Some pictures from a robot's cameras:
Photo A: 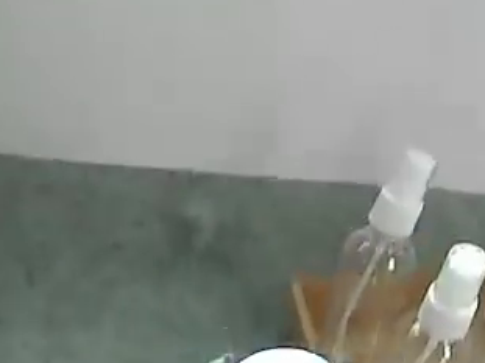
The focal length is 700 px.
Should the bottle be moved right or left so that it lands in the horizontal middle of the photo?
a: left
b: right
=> a
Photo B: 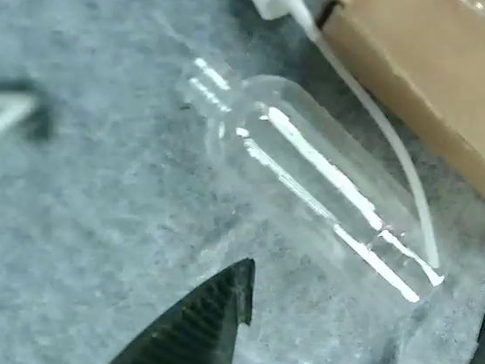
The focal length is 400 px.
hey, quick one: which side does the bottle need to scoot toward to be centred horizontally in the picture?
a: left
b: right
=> a
